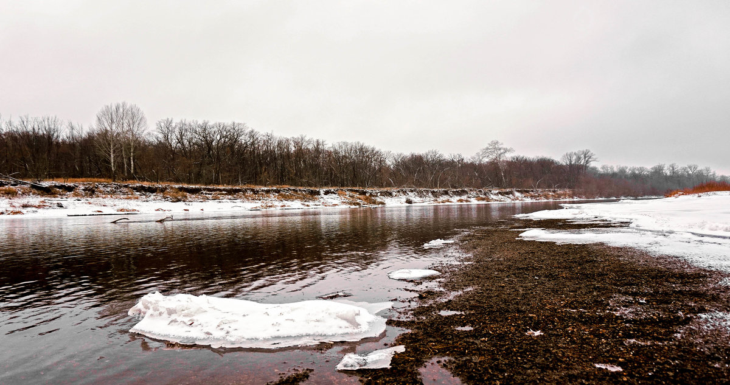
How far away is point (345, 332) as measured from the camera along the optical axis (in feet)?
18.3

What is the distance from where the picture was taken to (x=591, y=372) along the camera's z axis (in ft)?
12.8

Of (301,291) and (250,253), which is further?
(250,253)

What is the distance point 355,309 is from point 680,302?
6.35 m

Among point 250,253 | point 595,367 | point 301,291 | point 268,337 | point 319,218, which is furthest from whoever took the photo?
point 319,218

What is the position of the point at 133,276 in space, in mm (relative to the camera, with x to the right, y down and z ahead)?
(-7412, 2688, 10250)

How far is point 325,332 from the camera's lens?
219 inches

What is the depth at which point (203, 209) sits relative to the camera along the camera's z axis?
168 feet

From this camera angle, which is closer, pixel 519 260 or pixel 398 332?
pixel 398 332

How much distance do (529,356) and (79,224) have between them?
3648 cm

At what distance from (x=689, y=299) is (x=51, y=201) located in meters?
61.1

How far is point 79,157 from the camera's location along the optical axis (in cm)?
6900

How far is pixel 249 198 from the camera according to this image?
207 feet

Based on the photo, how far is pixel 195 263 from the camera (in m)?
12.3

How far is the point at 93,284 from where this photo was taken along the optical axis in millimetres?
9289

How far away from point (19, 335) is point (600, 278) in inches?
500

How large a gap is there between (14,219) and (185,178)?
145ft

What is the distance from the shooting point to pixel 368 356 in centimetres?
468

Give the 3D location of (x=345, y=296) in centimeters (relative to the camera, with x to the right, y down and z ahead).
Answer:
(-48, 260, 800)

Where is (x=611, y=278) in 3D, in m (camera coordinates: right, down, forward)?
(6.33, 2.22, 8.21)

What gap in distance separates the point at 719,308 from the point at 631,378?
400 centimetres

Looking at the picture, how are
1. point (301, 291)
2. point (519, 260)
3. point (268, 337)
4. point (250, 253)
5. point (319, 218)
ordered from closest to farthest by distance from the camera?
point (268, 337)
point (301, 291)
point (519, 260)
point (250, 253)
point (319, 218)

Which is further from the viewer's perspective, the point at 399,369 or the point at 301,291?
the point at 301,291
